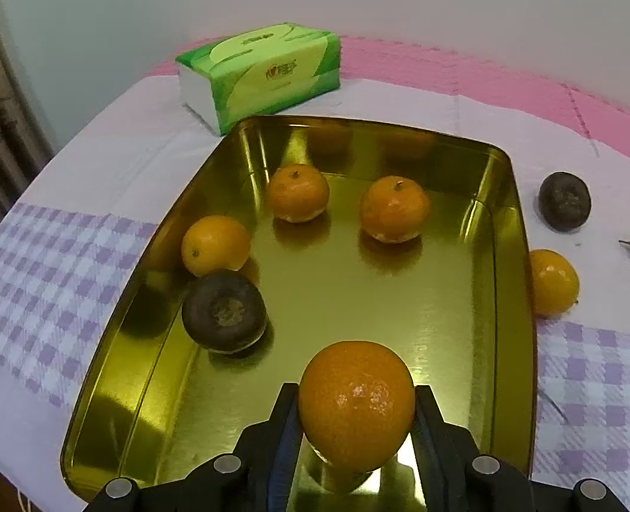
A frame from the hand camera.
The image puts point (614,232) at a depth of 21.7 centimeters.
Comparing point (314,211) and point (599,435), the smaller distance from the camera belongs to point (599,435).
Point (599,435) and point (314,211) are 20.6 centimeters apart.
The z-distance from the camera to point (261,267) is 21.3 centimeters.
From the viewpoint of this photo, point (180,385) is 17.2 centimeters away.
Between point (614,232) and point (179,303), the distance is 31.1 centimeters.
